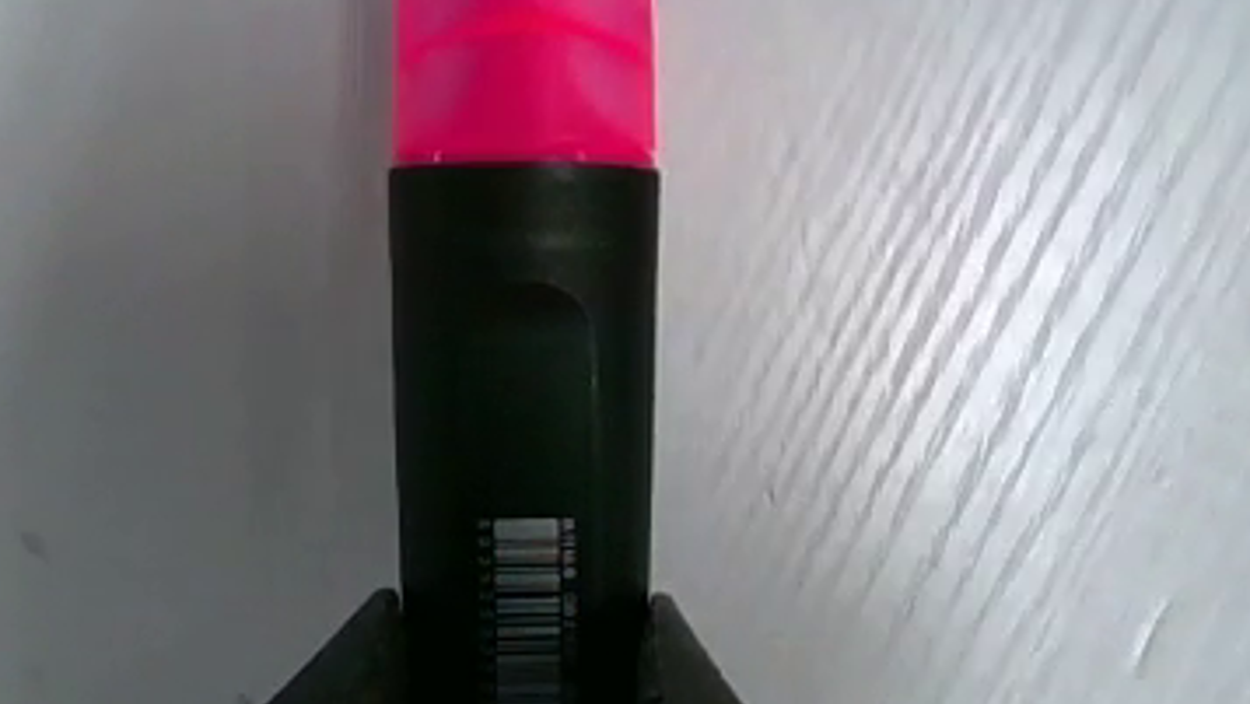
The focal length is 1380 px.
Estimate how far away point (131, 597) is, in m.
0.186
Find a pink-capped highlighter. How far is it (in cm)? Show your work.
Position in the image: (523, 190)
Edges: (397, 352), (653, 352)
Size in the image = 653 − 397 = 256 px
True size ≈ 2.6 cm
Depth = focal length × true size ÷ size in the image = 1380 × 2.6 ÷ 256 = 14.0 cm
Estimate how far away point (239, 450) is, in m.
0.182
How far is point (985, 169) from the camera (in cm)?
17.5
